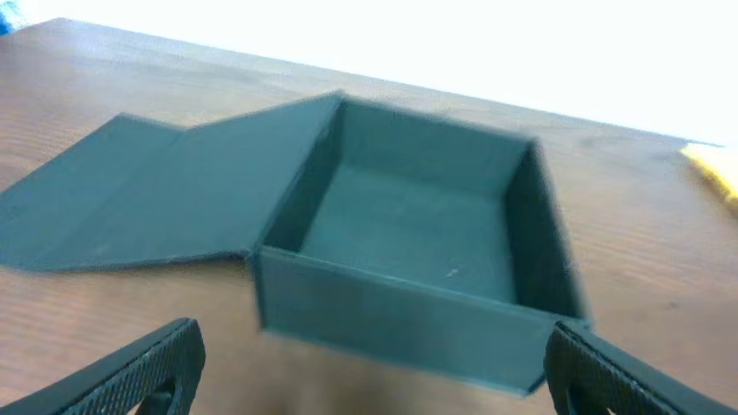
Input: What's farther from the viewpoint: the spot at pixel 236,37 or the spot at pixel 684,193?
Output: the spot at pixel 236,37
Input: Please tell me whether the spot at pixel 423,240 or the spot at pixel 216,204 is farther from the camera.
Output: the spot at pixel 423,240
Input: depth of the spot at pixel 160,135
Give it in meters.
Output: 0.387 metres
Input: Less than 0.23 metres from the camera: is that where the spot at pixel 575,19 is? Write 1 for yes and 0 for no.
Output: 0
Input: Let me know the depth of the spot at pixel 39,151. Give it in meters.
Output: 0.346 metres
Input: Give me the direct distance from the spot at pixel 216,204 to the spot at pixel 684,193. Give it in meters.
Output: 0.538 metres
